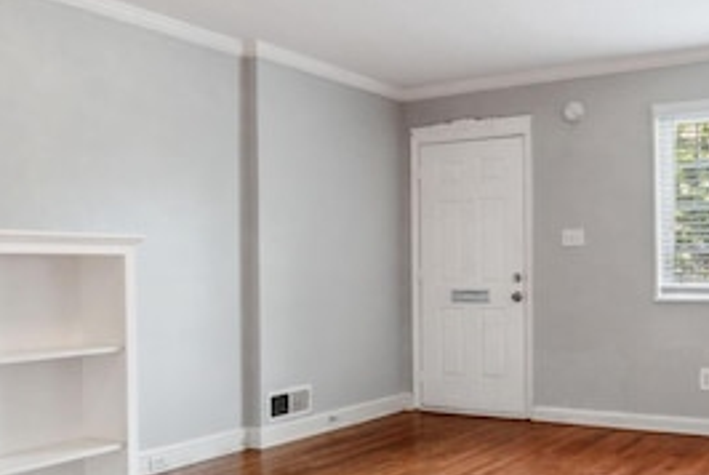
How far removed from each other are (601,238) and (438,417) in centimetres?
176

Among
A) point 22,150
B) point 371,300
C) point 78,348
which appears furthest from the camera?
point 371,300

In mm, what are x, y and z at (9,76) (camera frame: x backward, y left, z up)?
(-4130, 1514, 717)

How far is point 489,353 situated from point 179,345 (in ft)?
7.02

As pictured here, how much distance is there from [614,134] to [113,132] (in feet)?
9.74

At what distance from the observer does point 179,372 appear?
467 centimetres

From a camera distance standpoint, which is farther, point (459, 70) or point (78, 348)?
point (459, 70)

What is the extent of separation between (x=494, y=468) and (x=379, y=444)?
3.07 ft

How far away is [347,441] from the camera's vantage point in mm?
4986

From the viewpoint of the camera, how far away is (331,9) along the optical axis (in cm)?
436

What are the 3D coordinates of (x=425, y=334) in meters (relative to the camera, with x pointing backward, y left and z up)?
(-5.98, -0.56, -0.74)

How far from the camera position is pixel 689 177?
478 cm

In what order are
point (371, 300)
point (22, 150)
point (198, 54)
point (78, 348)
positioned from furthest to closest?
point (371, 300) > point (198, 54) > point (22, 150) > point (78, 348)

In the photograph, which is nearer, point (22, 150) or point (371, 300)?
point (22, 150)

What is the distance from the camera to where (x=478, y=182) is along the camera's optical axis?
5.72 meters

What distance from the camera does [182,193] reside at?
4775mm

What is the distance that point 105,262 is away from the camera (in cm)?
320

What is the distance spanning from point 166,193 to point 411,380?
2.37 metres

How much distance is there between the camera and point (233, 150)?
5073mm

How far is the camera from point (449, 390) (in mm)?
5828

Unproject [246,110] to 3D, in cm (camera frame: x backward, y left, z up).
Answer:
(-514, 60, 75)

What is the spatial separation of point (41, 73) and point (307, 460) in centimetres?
236

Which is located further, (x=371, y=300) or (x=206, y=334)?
(x=371, y=300)
